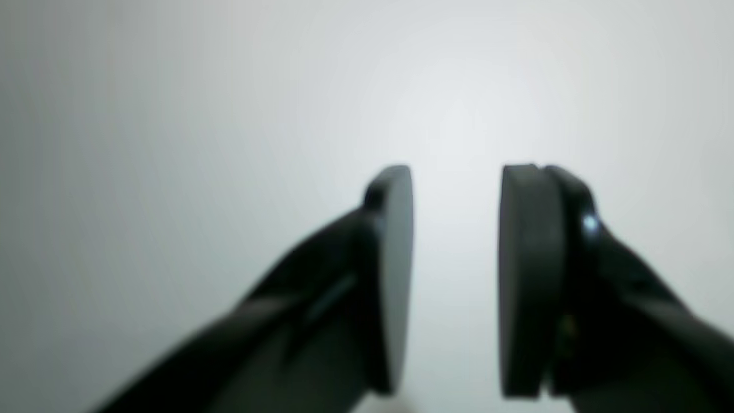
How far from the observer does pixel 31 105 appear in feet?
0.816

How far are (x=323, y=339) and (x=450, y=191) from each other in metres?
0.149

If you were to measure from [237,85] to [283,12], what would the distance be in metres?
0.041

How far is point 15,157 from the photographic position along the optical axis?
0.242 metres

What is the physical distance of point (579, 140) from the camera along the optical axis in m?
0.228

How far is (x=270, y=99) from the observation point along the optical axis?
243mm

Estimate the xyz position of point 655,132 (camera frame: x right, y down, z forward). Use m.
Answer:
(0.129, -0.034, 0.228)

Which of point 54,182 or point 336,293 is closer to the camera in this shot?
point 336,293

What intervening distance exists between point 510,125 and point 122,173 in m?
0.159

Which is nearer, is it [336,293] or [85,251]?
[336,293]

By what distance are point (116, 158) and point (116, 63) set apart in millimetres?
43

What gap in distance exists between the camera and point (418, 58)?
9.69 inches

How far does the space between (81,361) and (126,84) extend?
0.113 meters

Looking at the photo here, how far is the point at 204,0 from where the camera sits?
0.855 ft

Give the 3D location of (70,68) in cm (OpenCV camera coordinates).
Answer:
(-12.1, -5.7, 25.3)

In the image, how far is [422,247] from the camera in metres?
0.217

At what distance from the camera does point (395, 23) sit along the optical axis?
253 mm

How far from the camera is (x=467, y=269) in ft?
0.698

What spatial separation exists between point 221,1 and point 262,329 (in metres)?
0.221

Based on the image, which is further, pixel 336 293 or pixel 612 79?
pixel 612 79

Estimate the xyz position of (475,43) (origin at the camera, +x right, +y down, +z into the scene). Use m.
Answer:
(0.050, -0.074, 0.247)
